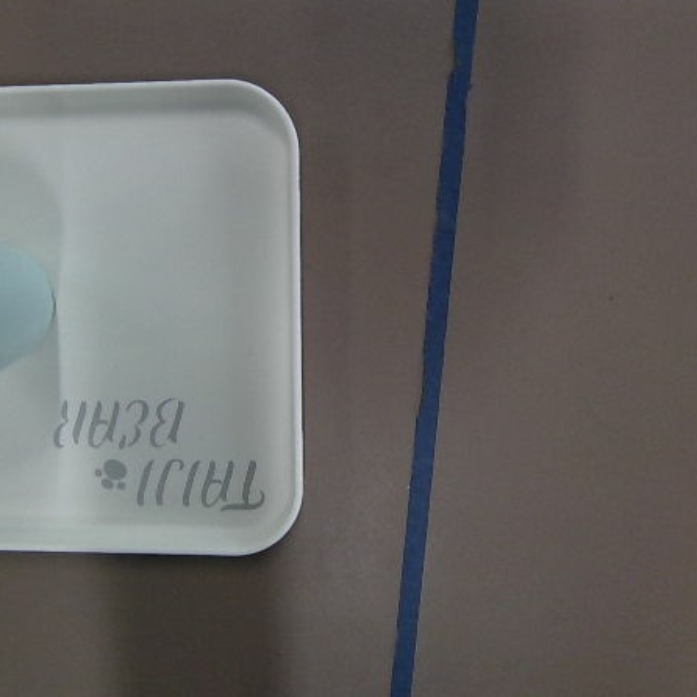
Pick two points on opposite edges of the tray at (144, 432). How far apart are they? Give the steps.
Physical span ≈ 22.3 cm
Edges: (48, 86), (48, 549)
Span in the image = 549 − 86 = 463 px
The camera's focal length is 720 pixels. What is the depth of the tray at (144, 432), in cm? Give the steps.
Distance = focal length × physical span / span in the image = 720 × 22.3 / 463 = 34.7 cm
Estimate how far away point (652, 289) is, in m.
0.331
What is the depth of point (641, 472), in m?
0.338
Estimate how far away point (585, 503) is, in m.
0.341
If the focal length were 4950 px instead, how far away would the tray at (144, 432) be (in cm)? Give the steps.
Distance = focal length × physical span / span in the image = 4950 × 22.3 / 463 = 238.4 cm
